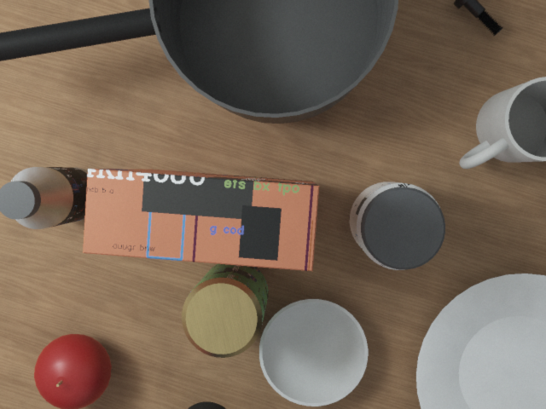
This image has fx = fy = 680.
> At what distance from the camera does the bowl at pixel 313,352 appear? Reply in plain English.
It's 66 centimeters away.
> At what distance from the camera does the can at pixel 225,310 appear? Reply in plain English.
It's 55 centimeters away.
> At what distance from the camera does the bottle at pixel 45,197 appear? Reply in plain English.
It's 55 centimeters away.
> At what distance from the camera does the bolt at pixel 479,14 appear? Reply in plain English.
It's 63 centimeters away.
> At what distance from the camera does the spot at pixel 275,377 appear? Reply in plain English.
It's 65 centimeters away.
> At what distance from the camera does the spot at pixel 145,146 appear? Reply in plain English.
It's 66 centimeters away.
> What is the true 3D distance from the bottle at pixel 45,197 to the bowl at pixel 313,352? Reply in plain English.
Best guess: 29 centimeters.
